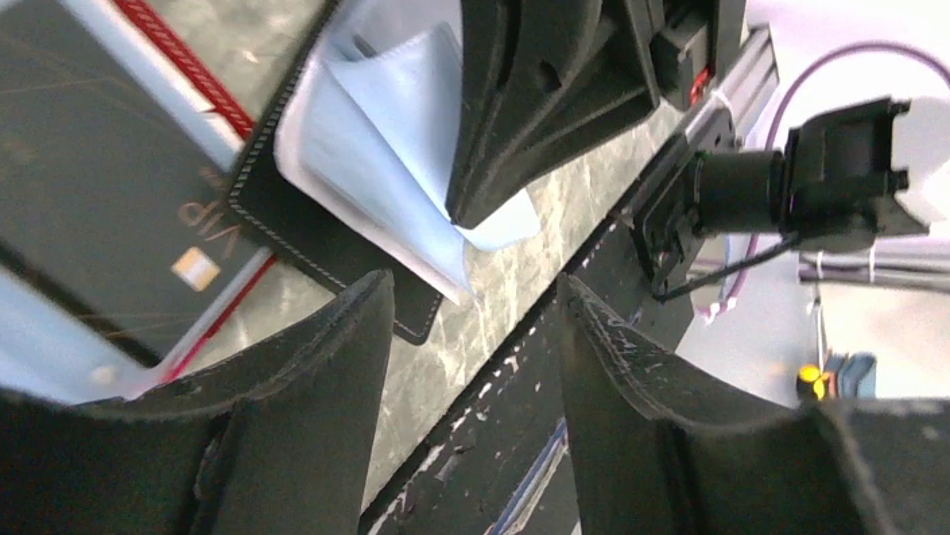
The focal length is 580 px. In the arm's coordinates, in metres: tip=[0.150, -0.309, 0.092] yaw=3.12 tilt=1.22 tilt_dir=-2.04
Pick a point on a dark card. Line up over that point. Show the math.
Dark card: pixel (62, 158)
Spot straight below the gripper: (298, 281)
Offset right in the image ≈ -0.074 m
Offset up in the image ≈ 0.028 m
Image right, in the arm's axes = (cos(yaw), sin(yaw)) = (cos(3.12), sin(3.12)) = (-1.000, 0.022)
Image up, in the arm's axes = (-sin(yaw), cos(yaw)) = (-0.022, -1.000)
Move = offset right × image right + offset up × image up = -0.074 × (-1.000, 0.022) + 0.028 × (-0.022, -1.000) = (0.073, -0.030) m
New position = tip + move = (0.150, -0.309) + (0.073, -0.030) = (0.223, -0.339) m
Length of the move = √(0.073² + (-0.030)²) = 0.079 m
Already lined up (within 0.02 m)? 0.079 ≥ 0.02, so no
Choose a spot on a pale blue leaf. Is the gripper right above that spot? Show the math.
Pale blue leaf: pixel (400, 117)
Spot straight below the gripper: (298, 281)
Offset right in the image ≈ 0.020 m
Offset up in the image ≈ 0.057 m
Image right, in the arm's axes = (cos(yaw), sin(yaw)) = (cos(3.12), sin(3.12)) = (-1.000, 0.022)
Image up, in the arm's axes = (-sin(yaw), cos(yaw)) = (-0.022, -1.000)
Move = offset right × image right + offset up × image up = 0.020 × (-1.000, 0.022) + 0.057 × (-0.022, -1.000) = (-0.021, -0.057) m
New position = tip + move = (0.150, -0.309) + (-0.021, -0.057) = (0.129, -0.366) m
Length of the move = √((-0.021)² + (-0.057)²) = 0.061 m
Lined up (within 0.02 m)? 0.061 ≥ 0.02, so no
